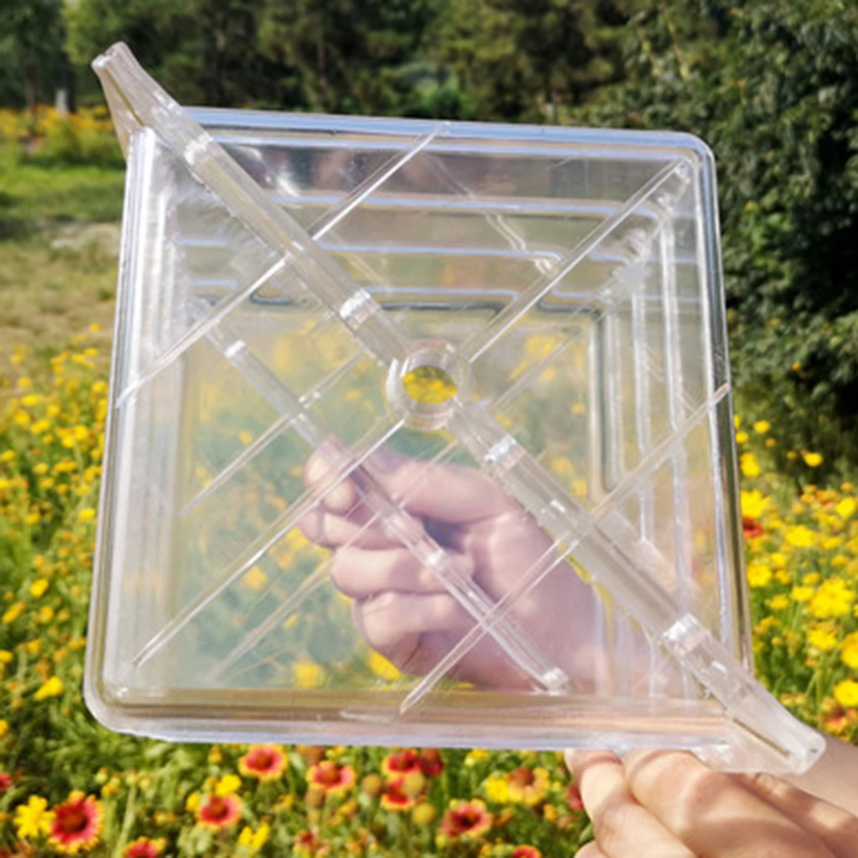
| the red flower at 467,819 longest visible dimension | 0.05 m |
